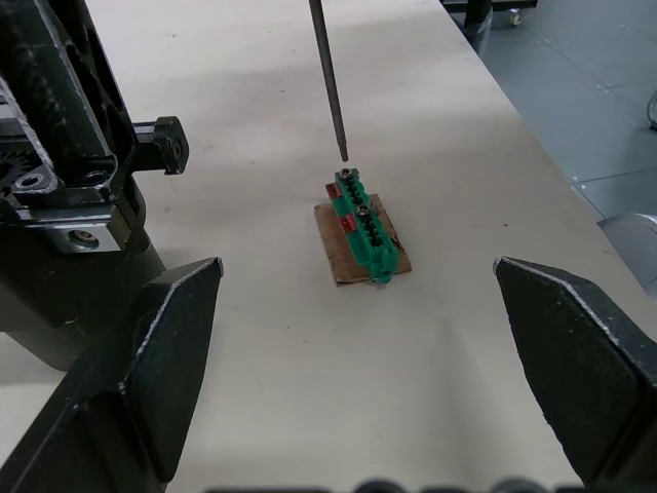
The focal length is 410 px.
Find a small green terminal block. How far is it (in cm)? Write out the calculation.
Location: (373, 247)
Opposite edges: (346, 235), (378, 219)
Size in the image = √((378 - 346)² + (235 - 219)²) = 36 px
Physical size ≈ 1.3 cm
Depth = focal length × physical size / size in the image = 410 × 1.3 / 36 = 14.8 cm
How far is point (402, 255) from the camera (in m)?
0.150
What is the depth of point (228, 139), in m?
0.204
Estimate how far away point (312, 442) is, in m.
0.109
